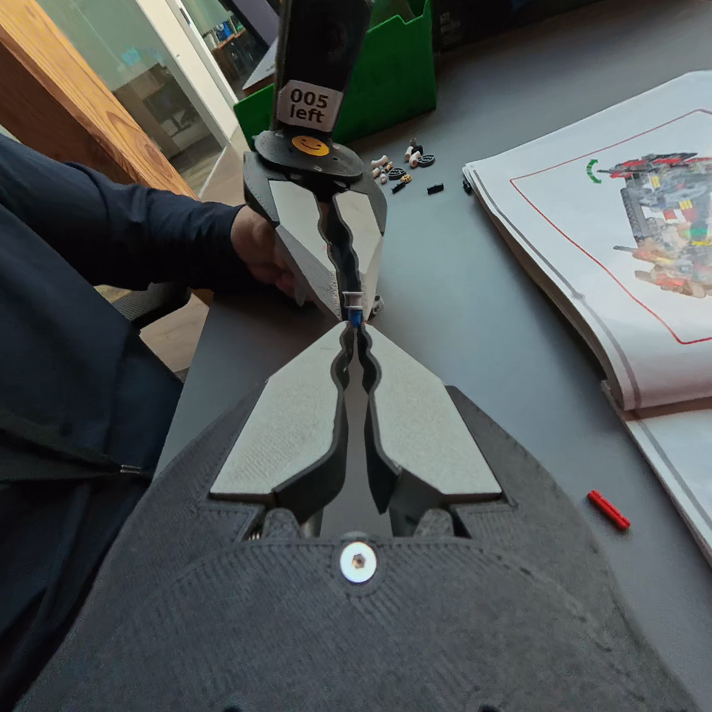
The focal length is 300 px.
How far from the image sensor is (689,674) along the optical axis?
0.323ft

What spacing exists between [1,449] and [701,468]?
0.397 m

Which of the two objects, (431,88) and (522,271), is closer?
(522,271)

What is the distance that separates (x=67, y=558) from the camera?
217mm

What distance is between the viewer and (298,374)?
0.099m

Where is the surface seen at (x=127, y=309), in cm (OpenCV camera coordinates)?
(-33.9, -6.8, 44.9)

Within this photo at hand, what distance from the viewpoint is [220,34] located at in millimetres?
4582

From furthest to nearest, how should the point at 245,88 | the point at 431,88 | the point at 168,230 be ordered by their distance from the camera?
the point at 245,88 > the point at 431,88 > the point at 168,230

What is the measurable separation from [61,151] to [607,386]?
1083mm

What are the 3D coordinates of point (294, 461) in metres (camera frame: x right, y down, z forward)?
(-0.014, 0.025, 0.071)

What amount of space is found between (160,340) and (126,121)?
1263 millimetres

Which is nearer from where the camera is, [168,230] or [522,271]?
[522,271]

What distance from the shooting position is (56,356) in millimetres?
252

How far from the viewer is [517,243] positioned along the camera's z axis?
7.89 inches

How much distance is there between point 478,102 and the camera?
0.374 metres

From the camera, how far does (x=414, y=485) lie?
67 mm

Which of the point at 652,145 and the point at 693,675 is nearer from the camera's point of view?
the point at 693,675

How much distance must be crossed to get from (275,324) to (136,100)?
16.058ft

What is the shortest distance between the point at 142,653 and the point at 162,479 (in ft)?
0.107

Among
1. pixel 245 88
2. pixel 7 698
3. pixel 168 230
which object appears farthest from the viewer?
pixel 245 88

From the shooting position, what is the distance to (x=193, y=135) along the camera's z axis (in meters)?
3.918

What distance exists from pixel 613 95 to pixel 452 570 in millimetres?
423

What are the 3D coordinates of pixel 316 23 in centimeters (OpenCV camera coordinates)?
(-2.1, -17.4, 15.8)
